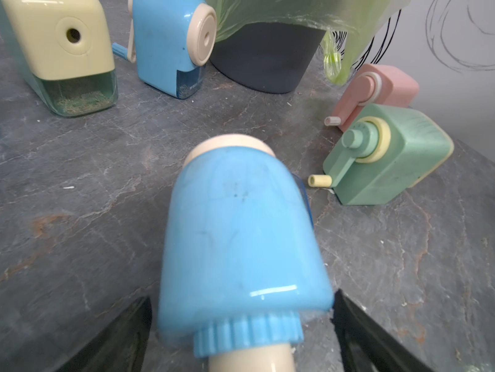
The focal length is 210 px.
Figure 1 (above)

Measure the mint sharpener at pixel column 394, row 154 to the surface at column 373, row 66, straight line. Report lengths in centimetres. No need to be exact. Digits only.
15
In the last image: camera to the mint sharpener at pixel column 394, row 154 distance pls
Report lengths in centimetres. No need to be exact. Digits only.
16
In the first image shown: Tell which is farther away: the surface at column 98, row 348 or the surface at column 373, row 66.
surface at column 373, row 66
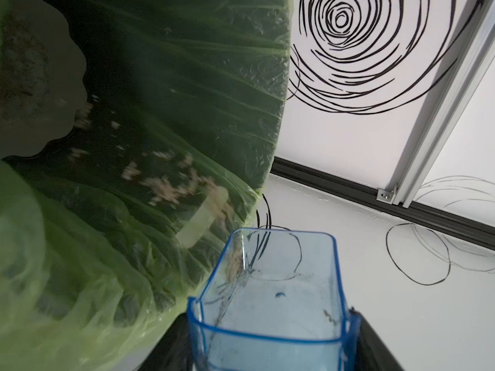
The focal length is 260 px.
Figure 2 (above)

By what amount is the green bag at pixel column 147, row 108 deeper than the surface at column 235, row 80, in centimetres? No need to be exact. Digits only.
4
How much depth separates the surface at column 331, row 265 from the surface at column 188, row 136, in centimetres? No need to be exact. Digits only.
12
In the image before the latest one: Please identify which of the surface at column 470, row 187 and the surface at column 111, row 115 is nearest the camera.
surface at column 111, row 115
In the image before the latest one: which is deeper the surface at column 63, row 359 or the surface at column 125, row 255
surface at column 125, row 255
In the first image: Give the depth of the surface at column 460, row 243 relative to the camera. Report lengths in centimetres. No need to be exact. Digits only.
23
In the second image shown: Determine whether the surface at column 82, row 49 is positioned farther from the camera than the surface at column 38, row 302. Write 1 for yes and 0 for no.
1
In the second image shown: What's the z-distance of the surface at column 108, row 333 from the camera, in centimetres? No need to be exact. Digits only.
11
